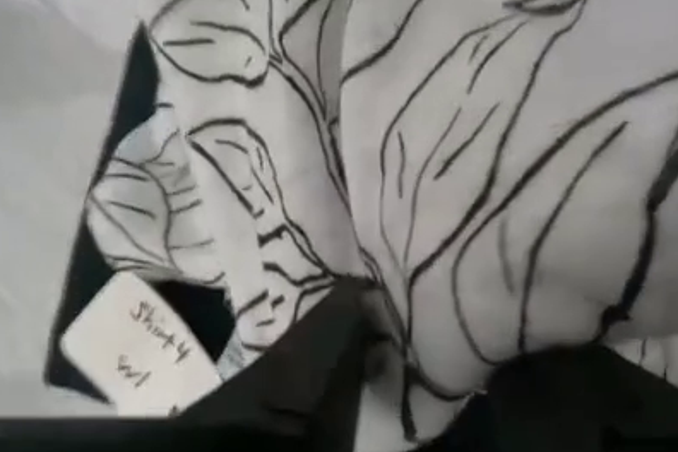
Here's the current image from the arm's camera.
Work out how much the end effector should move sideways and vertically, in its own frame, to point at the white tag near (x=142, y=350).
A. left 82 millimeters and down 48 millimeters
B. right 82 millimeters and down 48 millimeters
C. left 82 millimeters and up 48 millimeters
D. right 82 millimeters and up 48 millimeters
A
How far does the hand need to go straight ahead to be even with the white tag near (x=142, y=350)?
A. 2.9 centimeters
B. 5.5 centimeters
B
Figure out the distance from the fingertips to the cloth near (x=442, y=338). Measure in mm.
22 millimeters.
